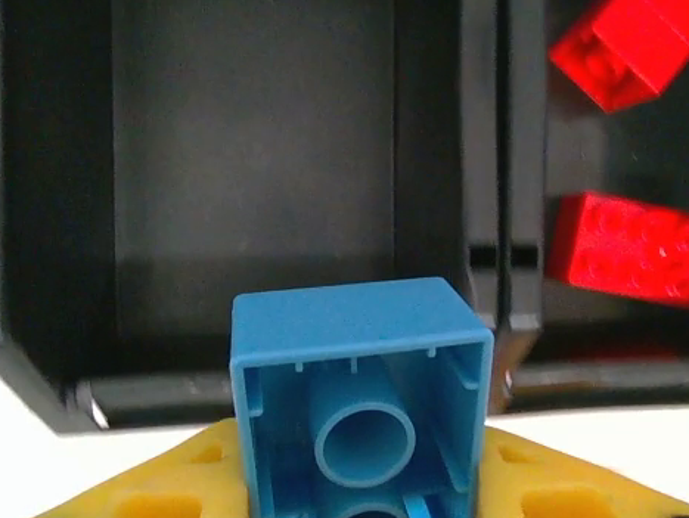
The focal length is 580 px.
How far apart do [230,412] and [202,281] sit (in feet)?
0.165

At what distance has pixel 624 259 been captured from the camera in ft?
0.656

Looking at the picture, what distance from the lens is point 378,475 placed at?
0.246 ft

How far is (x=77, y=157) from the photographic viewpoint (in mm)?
167

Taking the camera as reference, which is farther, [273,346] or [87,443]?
[87,443]

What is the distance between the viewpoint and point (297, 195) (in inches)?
8.10

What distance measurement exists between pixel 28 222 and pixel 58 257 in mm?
19

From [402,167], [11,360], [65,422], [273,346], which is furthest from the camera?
[402,167]

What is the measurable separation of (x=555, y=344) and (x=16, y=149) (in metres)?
0.173

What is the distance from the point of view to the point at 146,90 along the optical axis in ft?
0.650

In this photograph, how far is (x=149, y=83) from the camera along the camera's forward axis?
0.198 meters

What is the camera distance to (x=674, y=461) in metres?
0.231

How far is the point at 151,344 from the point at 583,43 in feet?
0.591

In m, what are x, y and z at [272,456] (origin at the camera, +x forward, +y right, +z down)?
(0.082, -0.010, 0.028)

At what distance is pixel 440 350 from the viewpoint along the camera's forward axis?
77 millimetres

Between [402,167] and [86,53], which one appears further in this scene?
[402,167]

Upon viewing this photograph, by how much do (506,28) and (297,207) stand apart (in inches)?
3.83

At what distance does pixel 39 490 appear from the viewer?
0.207m

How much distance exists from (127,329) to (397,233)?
3.91 inches

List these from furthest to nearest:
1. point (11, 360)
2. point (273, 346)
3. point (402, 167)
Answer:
point (402, 167) > point (11, 360) > point (273, 346)

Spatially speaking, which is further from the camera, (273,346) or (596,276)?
(596,276)

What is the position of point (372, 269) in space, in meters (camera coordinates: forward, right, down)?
(0.210, 0.010, 0.004)

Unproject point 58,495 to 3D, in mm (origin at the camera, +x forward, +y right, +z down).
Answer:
(208, -101, 84)
